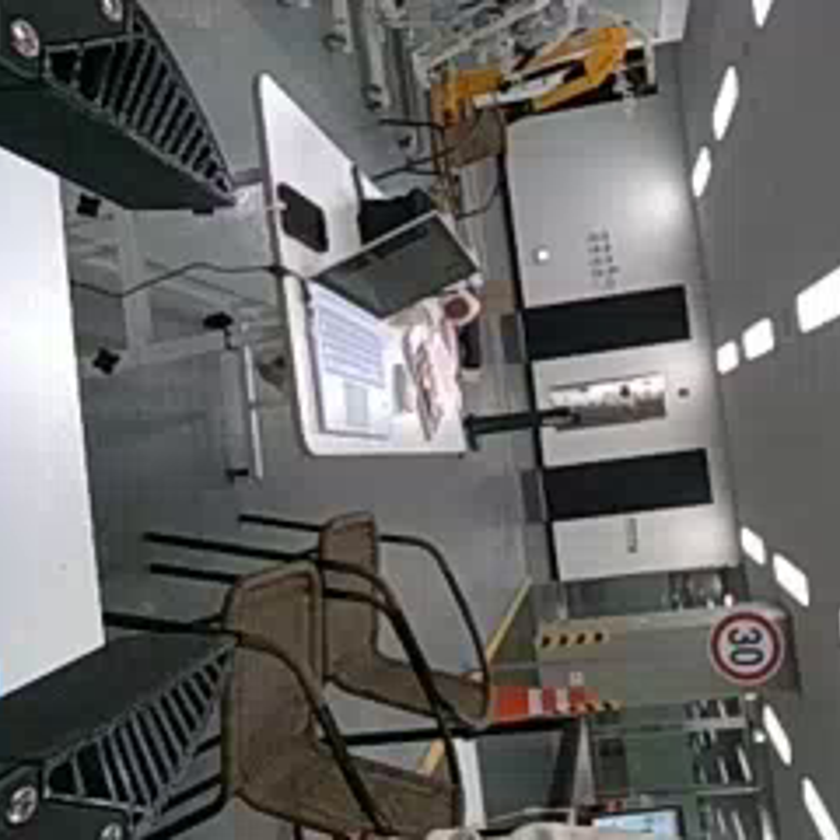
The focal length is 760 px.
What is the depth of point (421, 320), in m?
1.886
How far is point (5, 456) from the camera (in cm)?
49.0
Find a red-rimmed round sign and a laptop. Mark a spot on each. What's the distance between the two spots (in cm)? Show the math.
Red-rimmed round sign: at (743, 652), depth ≈ 468.7 cm
Laptop: at (414, 260), depth ≈ 131.4 cm
Gap across the image ≈ 235.7 cm
Depth gap = 468.7 - 131.4 = 337.3 cm
Straight-line distance = sqrt(gap across the image^2 + depth gap^2) = sqrt(235.7^2 + 337.3^2) = 411.5 cm
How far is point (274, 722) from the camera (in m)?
1.509
